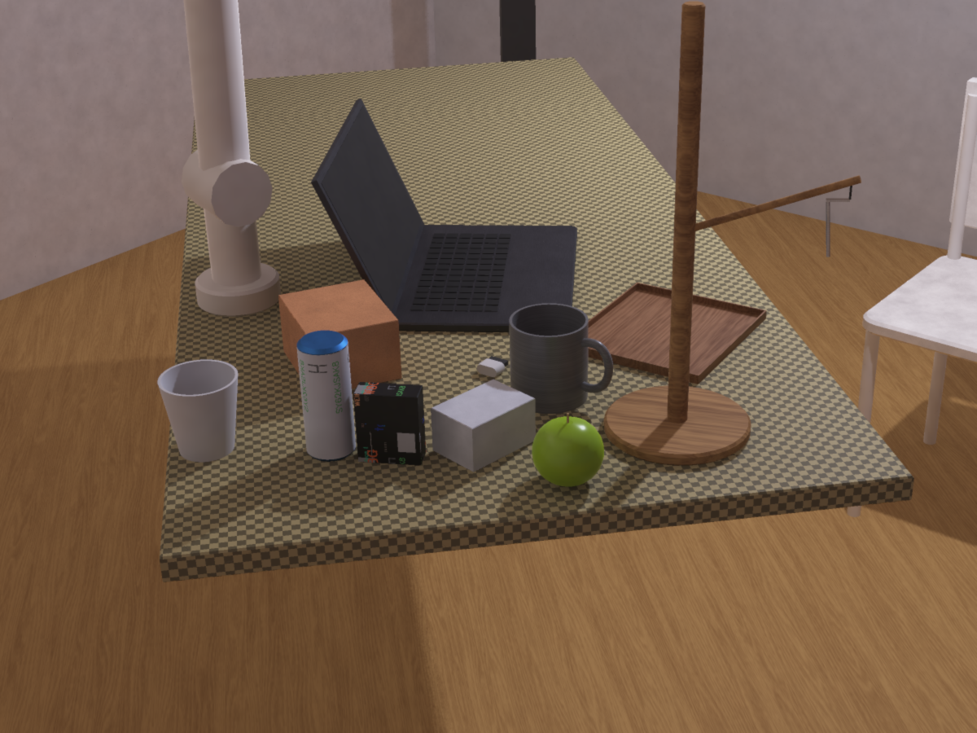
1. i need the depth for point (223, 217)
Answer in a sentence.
The range from the camera to point (223, 217) is 1.81 meters.
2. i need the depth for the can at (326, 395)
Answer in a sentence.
The range from the camera to the can at (326, 395) is 1.50 meters.
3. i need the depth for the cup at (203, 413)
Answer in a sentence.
The range from the camera to the cup at (203, 413) is 1.51 meters.
